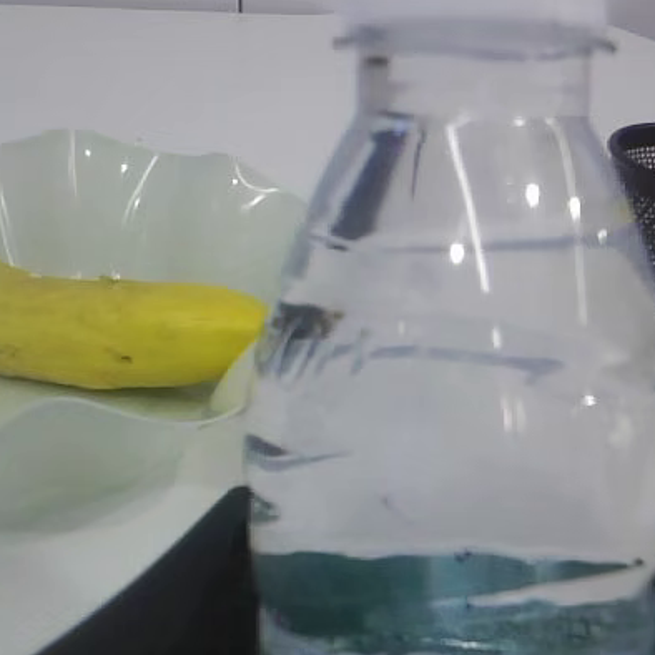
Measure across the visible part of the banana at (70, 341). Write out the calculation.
Actual size ~ 3.6 cm
Endpoints: (62, 383), (84, 280)
Size in pixels = sqrt((84 - 62)**2 + (383 - 280)**2) = 105 px
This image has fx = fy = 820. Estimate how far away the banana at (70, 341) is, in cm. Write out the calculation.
Depth = focal length * actual size / size in pixels = 820 * 3.6 / 105 = 28.1 cm
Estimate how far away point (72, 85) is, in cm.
55.4
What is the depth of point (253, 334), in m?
0.270
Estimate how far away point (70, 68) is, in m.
0.589
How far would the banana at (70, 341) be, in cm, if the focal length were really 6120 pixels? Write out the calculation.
Depth = focal length * actual size / size in pixels = 6120 * 3.6 / 105 = 209.8 cm
